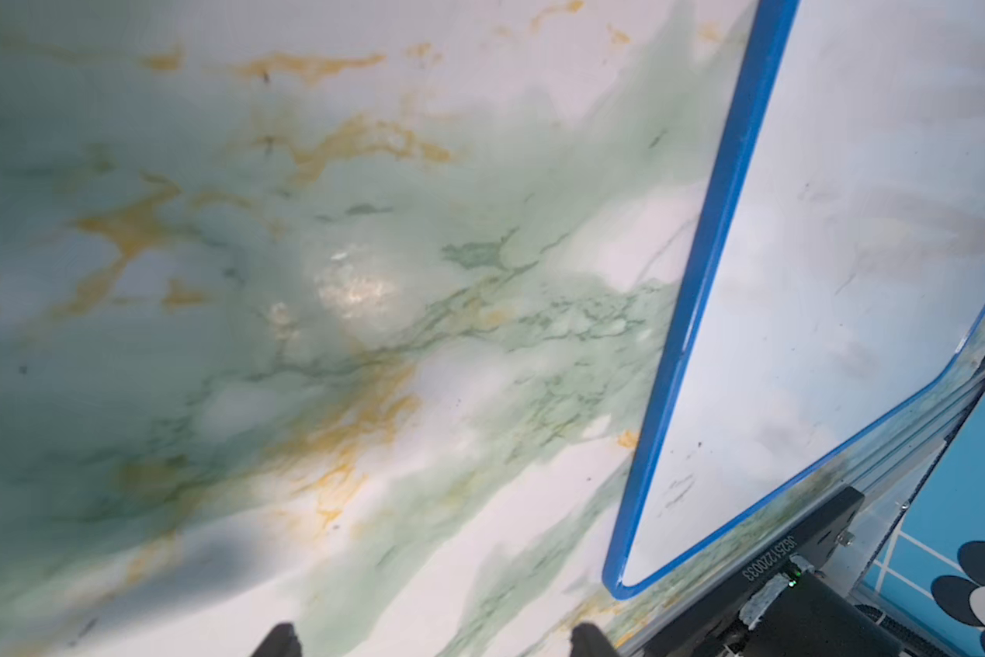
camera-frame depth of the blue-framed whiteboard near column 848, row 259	178 millimetres
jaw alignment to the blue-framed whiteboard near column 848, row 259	Right 144 millimetres; up 35 millimetres
